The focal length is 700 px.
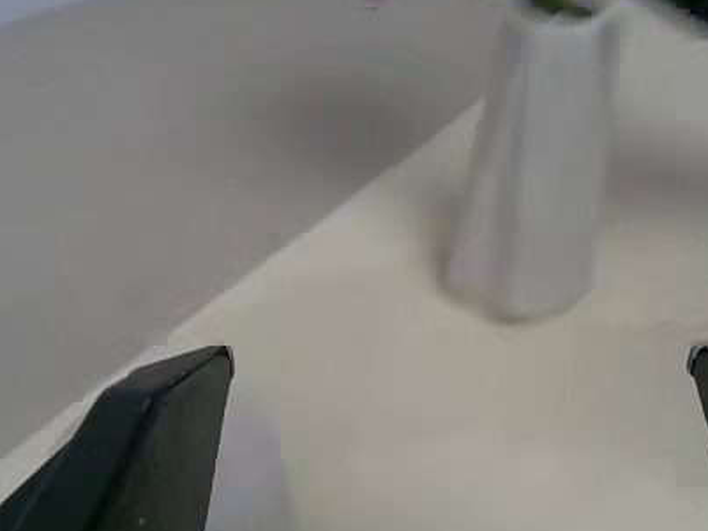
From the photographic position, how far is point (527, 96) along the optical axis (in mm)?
272

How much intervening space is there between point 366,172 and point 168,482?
386 mm

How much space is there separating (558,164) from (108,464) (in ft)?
0.838

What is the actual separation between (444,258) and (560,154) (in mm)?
110

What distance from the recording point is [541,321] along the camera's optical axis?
0.346 metres

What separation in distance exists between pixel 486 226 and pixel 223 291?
146mm

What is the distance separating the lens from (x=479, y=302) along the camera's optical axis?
33.1 cm

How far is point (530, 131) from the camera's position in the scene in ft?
0.917

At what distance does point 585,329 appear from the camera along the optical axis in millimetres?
342

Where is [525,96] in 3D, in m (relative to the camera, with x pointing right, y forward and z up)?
(0.066, 0.272, 0.065)

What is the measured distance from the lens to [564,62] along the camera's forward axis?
0.267m

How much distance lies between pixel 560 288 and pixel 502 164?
0.076 m

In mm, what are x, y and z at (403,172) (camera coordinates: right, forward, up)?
(32, 448, 59)

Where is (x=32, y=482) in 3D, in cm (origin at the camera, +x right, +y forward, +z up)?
(-3.0, 6.6, -2.1)

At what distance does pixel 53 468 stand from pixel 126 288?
12.69 inches

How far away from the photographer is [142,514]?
6.9 cm

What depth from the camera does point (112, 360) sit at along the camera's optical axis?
338 mm

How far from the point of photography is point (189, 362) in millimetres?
91
